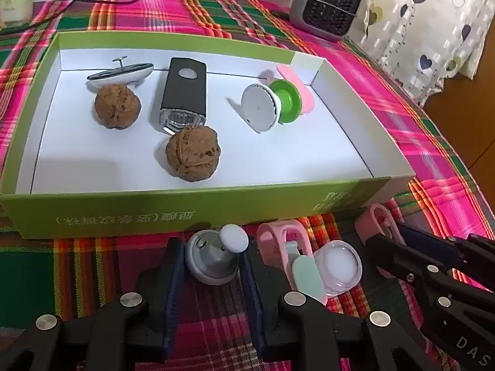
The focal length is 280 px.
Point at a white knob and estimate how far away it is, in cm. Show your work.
Pixel: (232, 235)
Opposite edges: (225, 225), (242, 251)
Size in the image = √((242 - 225)² + (251 - 225)²) = 31 px
Actual size ≈ 1.2 cm
Distance from the camera = focal length · actual size / size in the image = 280 · 1.2 / 31 = 10.8 cm
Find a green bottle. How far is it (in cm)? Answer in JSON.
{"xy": [19, 2], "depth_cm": 21.3}
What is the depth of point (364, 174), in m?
0.20
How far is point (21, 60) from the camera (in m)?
0.19
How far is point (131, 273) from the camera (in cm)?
11.6
